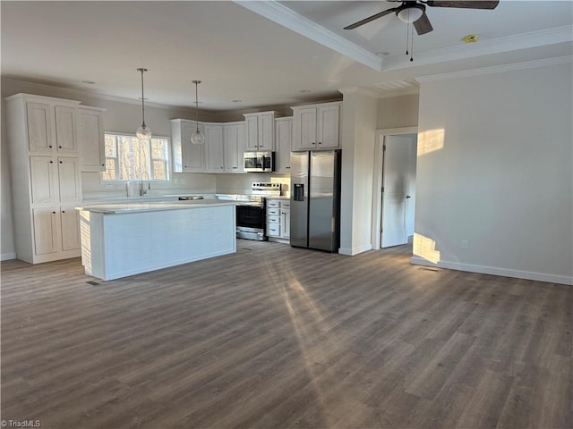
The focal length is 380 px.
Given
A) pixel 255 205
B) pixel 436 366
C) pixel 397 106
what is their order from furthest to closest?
pixel 255 205 → pixel 397 106 → pixel 436 366

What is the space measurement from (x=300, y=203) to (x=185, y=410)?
500 centimetres

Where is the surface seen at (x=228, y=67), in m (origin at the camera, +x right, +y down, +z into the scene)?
(-0.77, -1.96, 5.02)

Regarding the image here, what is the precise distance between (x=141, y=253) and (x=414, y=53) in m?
4.48

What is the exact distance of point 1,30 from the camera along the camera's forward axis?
3.74 m

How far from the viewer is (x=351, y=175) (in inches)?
252

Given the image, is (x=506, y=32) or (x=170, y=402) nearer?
(x=170, y=402)

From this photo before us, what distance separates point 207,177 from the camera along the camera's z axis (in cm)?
909

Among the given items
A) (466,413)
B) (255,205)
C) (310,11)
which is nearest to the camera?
(466,413)

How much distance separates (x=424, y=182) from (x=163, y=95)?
4819mm

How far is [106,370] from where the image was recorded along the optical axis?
8.85 ft

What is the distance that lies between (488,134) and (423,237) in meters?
1.71

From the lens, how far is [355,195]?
21.3 ft

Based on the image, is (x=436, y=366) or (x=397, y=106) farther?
(x=397, y=106)

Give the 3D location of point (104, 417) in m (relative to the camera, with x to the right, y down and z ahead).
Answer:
(-1.05, 1.17, 2.17)

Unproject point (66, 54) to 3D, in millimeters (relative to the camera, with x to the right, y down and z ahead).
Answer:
(-2614, -1911, 4492)

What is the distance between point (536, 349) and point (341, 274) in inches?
101

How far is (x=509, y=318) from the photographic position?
3676 millimetres

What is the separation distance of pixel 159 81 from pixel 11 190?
296cm

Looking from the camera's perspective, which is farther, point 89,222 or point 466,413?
point 89,222

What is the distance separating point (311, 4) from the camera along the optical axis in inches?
135

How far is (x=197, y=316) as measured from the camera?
372 cm

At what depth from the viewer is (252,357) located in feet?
9.53
